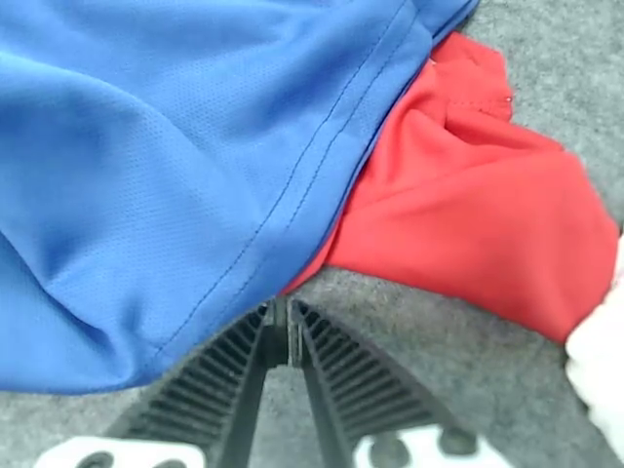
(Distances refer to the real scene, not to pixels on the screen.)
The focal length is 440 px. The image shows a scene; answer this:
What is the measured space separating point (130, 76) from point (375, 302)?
112mm

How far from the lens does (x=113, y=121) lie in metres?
0.130

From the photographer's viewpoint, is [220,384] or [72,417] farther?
[72,417]

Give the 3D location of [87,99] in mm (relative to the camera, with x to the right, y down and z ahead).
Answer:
(-64, -39, 127)

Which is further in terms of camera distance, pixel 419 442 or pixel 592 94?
pixel 592 94

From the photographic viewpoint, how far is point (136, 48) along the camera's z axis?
5.75 inches

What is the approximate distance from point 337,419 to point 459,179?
87mm

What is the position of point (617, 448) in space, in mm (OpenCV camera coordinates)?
(103, 71, 146)

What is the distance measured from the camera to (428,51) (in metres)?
0.163

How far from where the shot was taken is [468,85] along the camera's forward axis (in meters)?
0.165

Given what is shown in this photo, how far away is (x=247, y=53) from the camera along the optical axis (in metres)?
0.152

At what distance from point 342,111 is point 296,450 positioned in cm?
11.4

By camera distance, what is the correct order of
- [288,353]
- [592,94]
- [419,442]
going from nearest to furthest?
[419,442] < [288,353] < [592,94]

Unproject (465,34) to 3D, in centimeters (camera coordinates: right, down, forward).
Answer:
(6.6, -8.5, 18.8)

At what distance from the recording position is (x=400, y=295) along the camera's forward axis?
6.15 inches

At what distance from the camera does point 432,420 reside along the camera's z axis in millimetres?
79

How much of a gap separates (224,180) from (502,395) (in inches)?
4.63

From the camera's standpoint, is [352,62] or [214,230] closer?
[214,230]

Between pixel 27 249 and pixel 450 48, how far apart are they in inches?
6.58

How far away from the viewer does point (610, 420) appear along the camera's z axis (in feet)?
0.449

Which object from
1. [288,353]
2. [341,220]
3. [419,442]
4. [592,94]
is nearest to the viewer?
[419,442]

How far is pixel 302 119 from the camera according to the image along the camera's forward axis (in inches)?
6.03

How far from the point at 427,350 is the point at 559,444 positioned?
0.175ft
